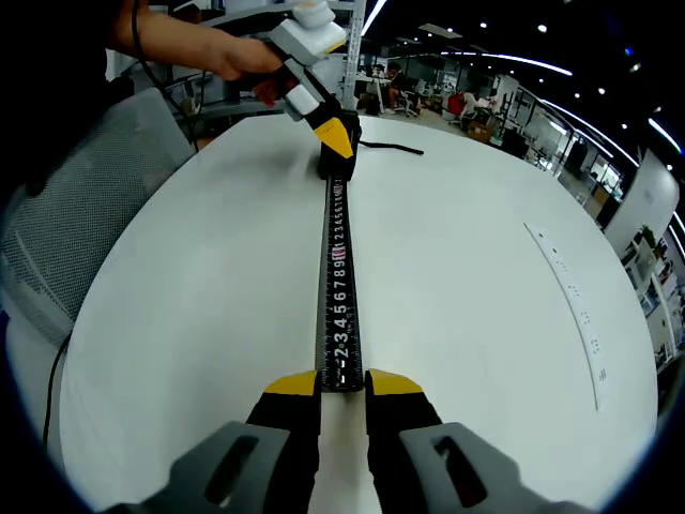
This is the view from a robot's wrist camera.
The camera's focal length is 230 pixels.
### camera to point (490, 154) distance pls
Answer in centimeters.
48.6

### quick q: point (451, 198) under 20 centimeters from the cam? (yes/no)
no

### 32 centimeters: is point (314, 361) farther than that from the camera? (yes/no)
no

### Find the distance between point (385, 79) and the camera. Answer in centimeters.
303.8

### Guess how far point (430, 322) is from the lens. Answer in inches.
6.1

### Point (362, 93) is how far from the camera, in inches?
129.2

